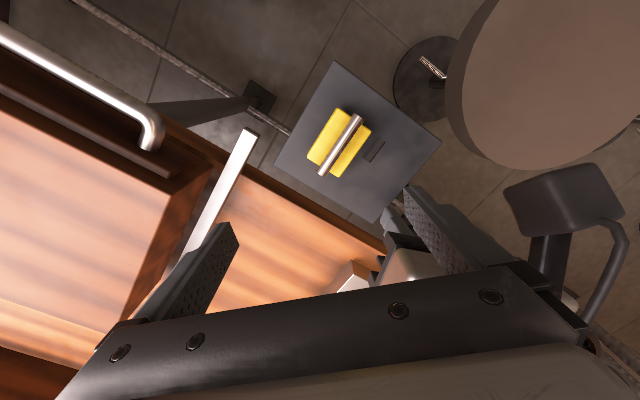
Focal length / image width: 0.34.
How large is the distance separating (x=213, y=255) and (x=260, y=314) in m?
0.077

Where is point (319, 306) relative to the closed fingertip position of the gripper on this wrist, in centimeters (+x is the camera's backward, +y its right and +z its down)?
(9.2, 0.2, 1.6)

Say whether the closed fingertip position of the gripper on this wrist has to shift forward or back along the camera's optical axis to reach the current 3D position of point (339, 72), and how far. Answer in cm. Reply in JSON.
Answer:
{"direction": "forward", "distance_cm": 6.8}

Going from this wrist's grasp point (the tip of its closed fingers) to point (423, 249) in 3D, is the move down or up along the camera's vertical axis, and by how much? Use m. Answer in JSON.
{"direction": "down", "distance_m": 0.021}

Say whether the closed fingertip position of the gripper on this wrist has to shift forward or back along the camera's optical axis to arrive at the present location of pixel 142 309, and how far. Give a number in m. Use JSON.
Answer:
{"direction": "back", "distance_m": 0.059}

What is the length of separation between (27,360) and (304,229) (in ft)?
2.035

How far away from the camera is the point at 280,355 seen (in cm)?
5.1

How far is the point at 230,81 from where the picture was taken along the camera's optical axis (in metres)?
1.115

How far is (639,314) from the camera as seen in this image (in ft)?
5.891

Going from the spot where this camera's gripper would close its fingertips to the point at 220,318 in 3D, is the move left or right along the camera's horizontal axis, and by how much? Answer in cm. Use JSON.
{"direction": "left", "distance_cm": 2.5}

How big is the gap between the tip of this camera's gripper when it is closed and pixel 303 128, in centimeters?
12.4

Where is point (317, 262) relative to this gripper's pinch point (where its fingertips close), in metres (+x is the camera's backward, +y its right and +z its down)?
(-0.224, -0.002, 0.088)

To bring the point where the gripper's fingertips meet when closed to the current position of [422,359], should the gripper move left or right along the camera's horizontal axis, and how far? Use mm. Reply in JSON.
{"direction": "right", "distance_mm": 22}

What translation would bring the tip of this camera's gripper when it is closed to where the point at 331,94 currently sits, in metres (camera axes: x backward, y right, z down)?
(-0.076, 0.013, -0.114)

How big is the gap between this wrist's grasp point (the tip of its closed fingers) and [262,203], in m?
0.196

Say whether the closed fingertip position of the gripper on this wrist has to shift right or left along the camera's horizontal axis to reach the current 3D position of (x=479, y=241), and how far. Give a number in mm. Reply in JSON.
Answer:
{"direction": "right", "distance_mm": 61}

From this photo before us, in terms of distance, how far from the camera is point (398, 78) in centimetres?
108.7

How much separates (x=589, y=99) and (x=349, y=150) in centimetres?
66.9

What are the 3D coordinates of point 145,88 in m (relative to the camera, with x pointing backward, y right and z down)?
(-1.125, -0.832, -0.532)

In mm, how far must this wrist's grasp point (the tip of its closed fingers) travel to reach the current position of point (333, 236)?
209
